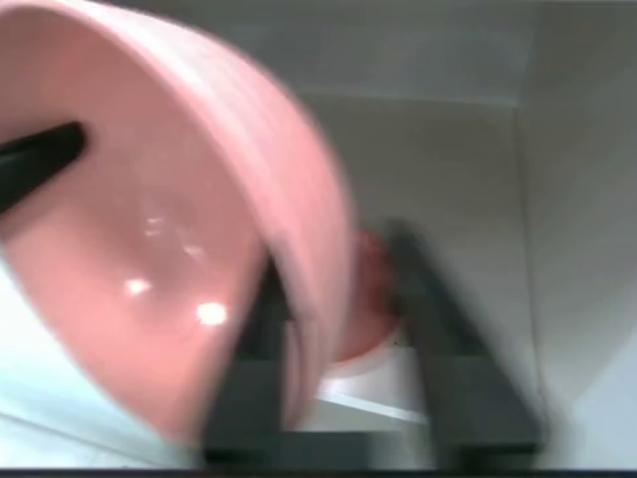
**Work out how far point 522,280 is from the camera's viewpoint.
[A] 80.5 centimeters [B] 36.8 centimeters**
B

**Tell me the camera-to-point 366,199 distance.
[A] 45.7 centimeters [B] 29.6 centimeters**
A

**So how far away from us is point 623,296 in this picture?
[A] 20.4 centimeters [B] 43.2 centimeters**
A

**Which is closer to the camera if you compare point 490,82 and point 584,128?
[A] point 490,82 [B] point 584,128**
B

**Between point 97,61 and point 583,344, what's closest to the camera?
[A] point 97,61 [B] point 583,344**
A

